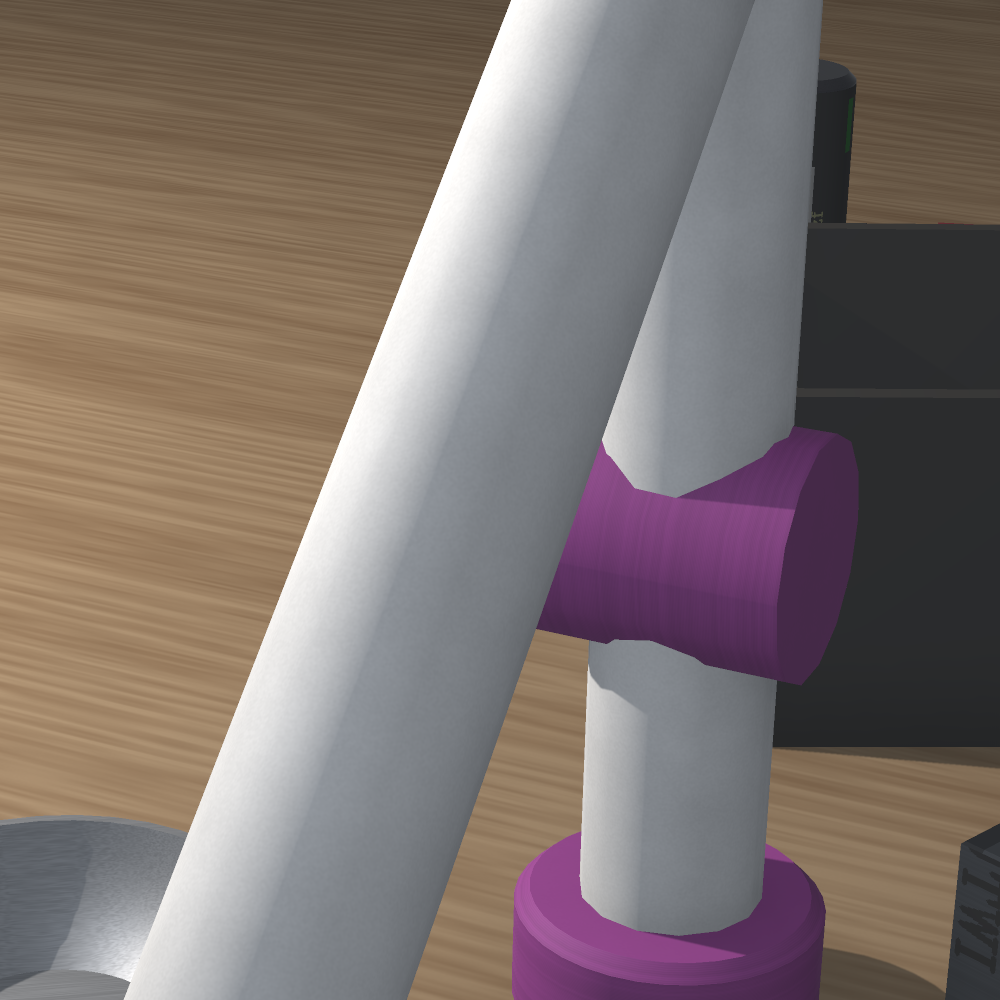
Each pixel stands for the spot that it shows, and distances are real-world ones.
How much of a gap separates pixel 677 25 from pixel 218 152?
3.449 ft

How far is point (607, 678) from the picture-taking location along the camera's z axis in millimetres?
633

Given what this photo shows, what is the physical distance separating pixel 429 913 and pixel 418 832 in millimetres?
17

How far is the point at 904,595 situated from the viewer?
806 mm

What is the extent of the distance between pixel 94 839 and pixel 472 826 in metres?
0.127

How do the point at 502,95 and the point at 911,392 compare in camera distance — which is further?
the point at 911,392

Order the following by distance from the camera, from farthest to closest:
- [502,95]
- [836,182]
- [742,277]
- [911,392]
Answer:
[836,182] > [911,392] > [742,277] > [502,95]

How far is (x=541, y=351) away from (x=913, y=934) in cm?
29.8

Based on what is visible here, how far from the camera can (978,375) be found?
0.984 m

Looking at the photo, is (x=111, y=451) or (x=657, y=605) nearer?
(x=657, y=605)

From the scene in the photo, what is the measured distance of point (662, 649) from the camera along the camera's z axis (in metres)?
0.620

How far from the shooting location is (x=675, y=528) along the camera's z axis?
0.602m

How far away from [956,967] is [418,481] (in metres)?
0.272

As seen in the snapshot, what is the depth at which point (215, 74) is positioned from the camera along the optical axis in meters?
1.740

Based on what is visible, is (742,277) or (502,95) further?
(742,277)

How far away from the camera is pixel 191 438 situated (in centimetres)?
107.7

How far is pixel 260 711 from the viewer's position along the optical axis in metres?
0.465

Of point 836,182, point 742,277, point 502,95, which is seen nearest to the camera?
point 502,95

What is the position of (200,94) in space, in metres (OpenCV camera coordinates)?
(-0.198, -0.268, 1.682)

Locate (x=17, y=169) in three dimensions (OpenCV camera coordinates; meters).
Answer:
(-0.282, -0.193, 1.489)

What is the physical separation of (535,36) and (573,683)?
0.385 meters

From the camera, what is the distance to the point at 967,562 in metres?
0.802

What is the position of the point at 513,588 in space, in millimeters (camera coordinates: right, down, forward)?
(3, 17, 476)
